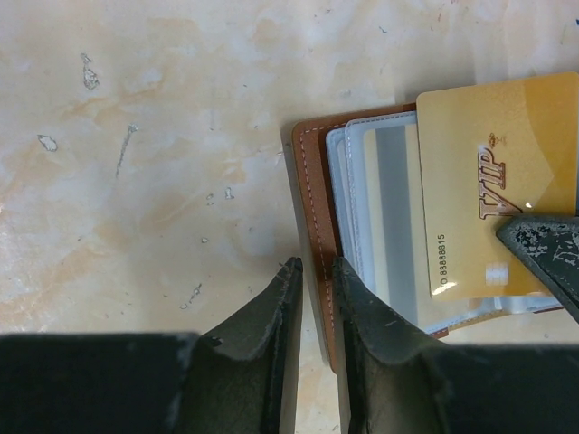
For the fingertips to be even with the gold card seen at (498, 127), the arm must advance 3.6 centimetres.
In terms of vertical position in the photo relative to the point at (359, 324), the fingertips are further up.
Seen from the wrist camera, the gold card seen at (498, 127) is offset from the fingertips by 6.7 centimetres to the right.
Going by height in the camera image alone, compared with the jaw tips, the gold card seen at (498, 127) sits higher.
